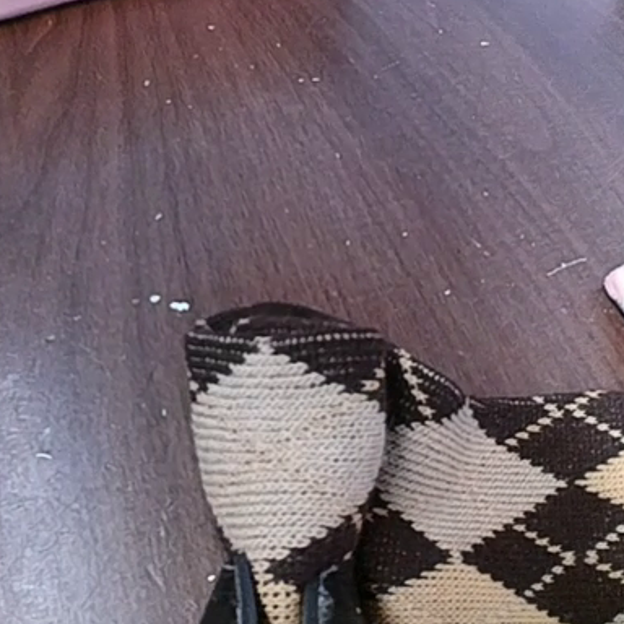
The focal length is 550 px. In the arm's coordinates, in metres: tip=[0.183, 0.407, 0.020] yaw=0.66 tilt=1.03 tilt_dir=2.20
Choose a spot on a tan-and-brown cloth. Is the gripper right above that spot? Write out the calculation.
Tan-and-brown cloth: at (595, 533)
Where the gripper would land: (282, 582)
Gap right in the picture ≈ 0.068 m
Gap up in the picture ≈ 0.003 m
Picture right, in the arm's axes = (cos(yaw), sin(yaw)) = (cos(0.66), sin(0.66)) = (0.790, 0.613)
Picture up, in the arm's axes = (-sin(yaw), cos(yaw)) = (-0.613, 0.790)
Move = gap right × picture right + gap up × picture up = 0.068 × (0.790, 0.613) + 0.003 × (-0.613, 0.790) = (0.052, 0.044) m
Goal = tip + move = (0.183, 0.407) + (0.052, 0.044) = (0.235, 0.451) m
Distance to move = √(0.052² + 0.044²) = 0.068 m
Lined up (within 0.02 m)? 0.068 ≥ 0.02, so no
